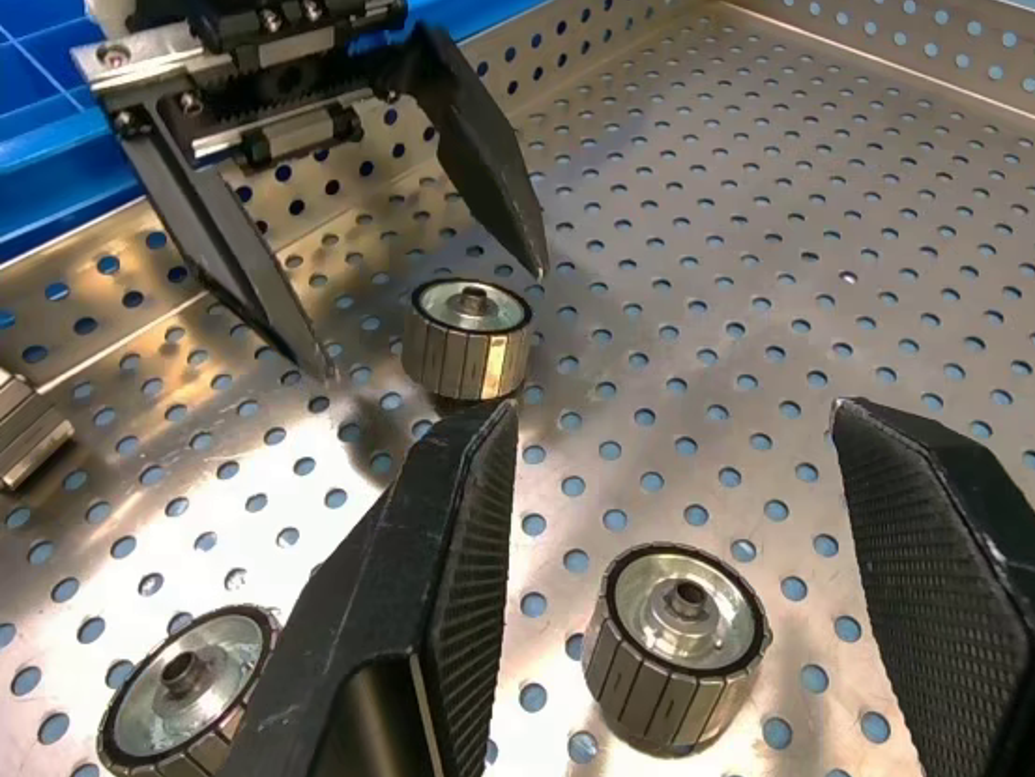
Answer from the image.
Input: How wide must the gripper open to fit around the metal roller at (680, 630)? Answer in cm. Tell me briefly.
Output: The physical width of the metal roller at (680, 630) comes out to 3.5 cm.
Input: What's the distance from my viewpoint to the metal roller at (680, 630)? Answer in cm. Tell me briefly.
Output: From the viewpoint of this photo, the metal roller at (680, 630) is 15.0 cm away.
